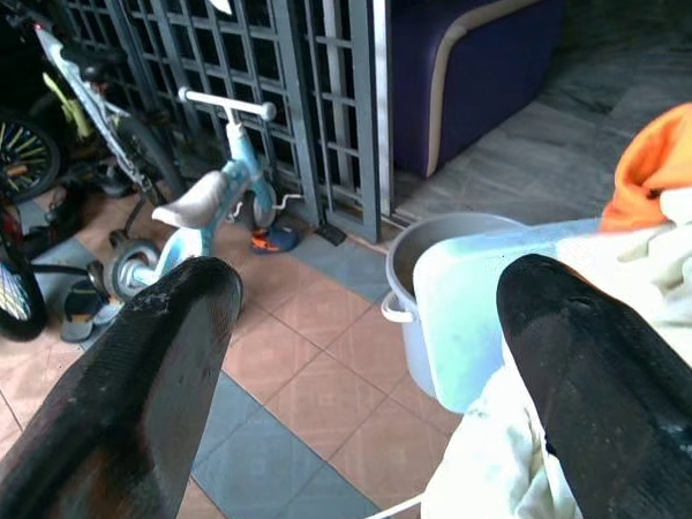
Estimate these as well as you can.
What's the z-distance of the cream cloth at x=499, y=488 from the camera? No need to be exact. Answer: 0.26m
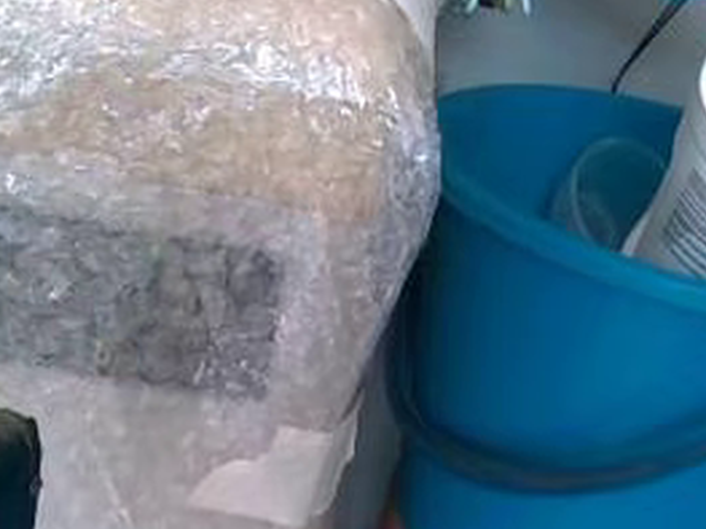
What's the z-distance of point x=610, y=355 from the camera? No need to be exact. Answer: 0.48m
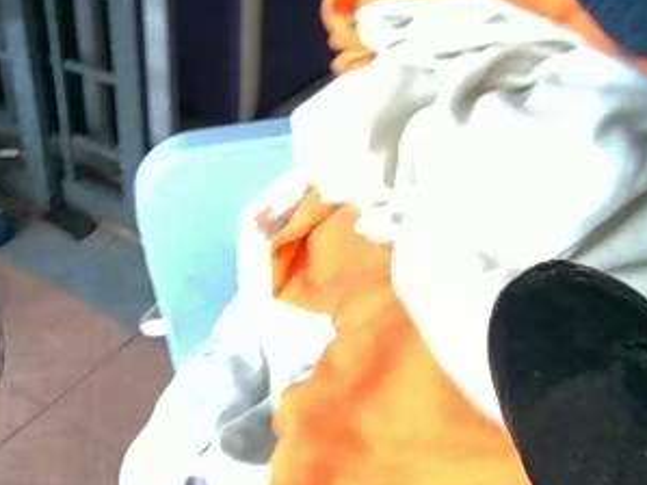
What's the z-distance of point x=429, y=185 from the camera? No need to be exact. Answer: 0.26m
